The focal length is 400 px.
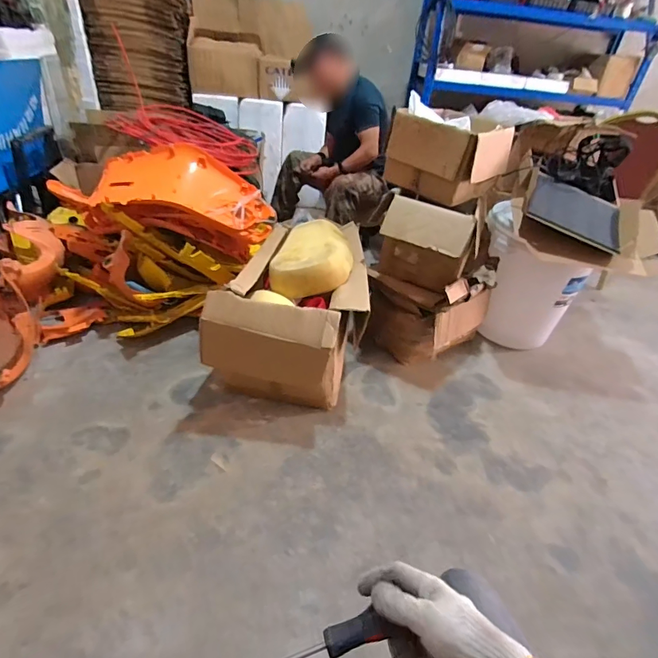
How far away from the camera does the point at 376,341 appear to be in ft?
5.431

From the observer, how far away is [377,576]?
0.461m

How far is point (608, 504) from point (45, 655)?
1.476 m

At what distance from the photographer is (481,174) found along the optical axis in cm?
132.3

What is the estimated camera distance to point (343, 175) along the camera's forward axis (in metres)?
2.049

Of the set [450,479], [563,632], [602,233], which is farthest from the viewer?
[602,233]

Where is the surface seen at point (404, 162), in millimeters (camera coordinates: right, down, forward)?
(265, -585, 1395)

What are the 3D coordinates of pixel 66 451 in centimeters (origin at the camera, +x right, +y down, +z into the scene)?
(-75.9, 35.5, 115.5)

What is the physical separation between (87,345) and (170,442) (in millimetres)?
612

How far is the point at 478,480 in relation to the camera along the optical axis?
1.231m

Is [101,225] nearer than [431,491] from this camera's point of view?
No

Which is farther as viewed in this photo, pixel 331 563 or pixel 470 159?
pixel 470 159

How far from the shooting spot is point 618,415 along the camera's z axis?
1.499 m

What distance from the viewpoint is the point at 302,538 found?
1.031 metres

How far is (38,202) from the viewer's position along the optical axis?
185.5 cm

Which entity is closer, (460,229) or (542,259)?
(460,229)

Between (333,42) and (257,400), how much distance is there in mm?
1651

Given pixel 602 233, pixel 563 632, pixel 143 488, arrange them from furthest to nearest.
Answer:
pixel 602 233 → pixel 143 488 → pixel 563 632

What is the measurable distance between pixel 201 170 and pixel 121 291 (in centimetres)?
57.2

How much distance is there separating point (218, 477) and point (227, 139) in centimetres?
163.6

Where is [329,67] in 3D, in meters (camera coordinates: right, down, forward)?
(0.000, -1.271, 1.932)

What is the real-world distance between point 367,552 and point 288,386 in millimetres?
520

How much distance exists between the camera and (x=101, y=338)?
1.576 meters
